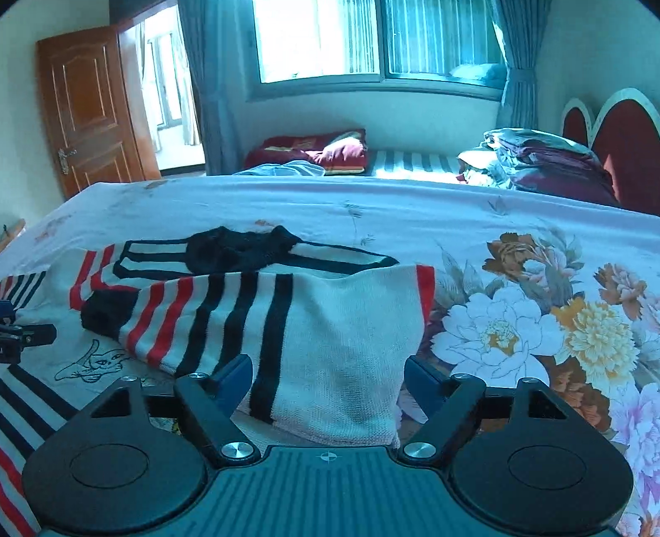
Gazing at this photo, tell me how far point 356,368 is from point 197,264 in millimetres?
263

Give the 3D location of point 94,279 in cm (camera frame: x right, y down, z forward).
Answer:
(-34.8, 1.1, 36.4)

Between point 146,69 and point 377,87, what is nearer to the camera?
point 377,87

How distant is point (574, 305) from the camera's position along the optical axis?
0.875 ft

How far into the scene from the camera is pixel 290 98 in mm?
1804

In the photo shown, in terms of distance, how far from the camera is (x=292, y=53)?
1.773 meters

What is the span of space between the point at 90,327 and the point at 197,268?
16.2 centimetres

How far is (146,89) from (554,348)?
4.862 meters

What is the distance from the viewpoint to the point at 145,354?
250 mm

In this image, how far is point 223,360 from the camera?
24.8 centimetres

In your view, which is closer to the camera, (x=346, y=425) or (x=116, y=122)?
(x=346, y=425)

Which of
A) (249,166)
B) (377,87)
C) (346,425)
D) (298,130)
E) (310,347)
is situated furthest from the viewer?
(298,130)

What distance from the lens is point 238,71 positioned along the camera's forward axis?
173.8 cm

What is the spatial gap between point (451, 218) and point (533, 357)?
0.836 feet

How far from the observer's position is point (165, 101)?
11.603 feet

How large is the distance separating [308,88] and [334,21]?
52.9 centimetres

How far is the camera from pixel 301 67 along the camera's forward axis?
6.013 ft

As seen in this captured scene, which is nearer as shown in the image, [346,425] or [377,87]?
[346,425]

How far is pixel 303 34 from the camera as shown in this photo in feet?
5.479

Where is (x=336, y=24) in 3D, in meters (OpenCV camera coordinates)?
(0.046, -1.610, 1.579)

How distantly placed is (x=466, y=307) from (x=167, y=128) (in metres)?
4.599

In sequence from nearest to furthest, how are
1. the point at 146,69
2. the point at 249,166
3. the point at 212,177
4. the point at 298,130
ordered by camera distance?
the point at 212,177 → the point at 249,166 → the point at 298,130 → the point at 146,69

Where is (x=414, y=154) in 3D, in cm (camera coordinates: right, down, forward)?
(50.0, -68.2, 172.4)
